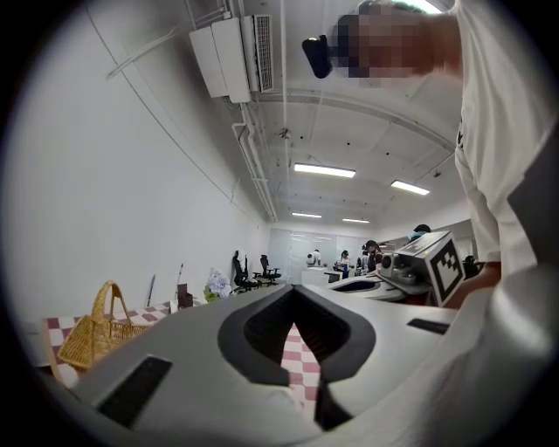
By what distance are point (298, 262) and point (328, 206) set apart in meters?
2.269

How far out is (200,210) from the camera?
63.20 inches

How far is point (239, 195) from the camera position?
8.792 ft

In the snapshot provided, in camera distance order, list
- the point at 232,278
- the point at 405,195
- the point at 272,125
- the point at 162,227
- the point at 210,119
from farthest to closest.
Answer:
the point at 405,195, the point at 232,278, the point at 272,125, the point at 210,119, the point at 162,227

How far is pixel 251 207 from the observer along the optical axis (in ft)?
11.059

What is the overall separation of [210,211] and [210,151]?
0.867 meters

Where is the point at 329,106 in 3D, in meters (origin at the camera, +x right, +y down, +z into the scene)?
(0.595, -1.576, 1.398)

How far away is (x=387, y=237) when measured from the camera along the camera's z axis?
13.712ft

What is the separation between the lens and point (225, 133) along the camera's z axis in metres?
1.768

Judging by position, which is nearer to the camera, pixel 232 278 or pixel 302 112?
pixel 302 112

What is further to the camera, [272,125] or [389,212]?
[389,212]

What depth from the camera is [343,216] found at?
4.528 m

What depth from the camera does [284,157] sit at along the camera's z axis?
2926mm

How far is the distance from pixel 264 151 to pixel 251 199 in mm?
1414

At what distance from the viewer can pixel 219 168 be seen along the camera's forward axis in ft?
6.128

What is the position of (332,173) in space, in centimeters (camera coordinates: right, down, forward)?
(82.2, -87.1, 218.5)

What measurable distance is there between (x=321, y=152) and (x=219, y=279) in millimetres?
2901

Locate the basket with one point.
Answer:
[93, 332]
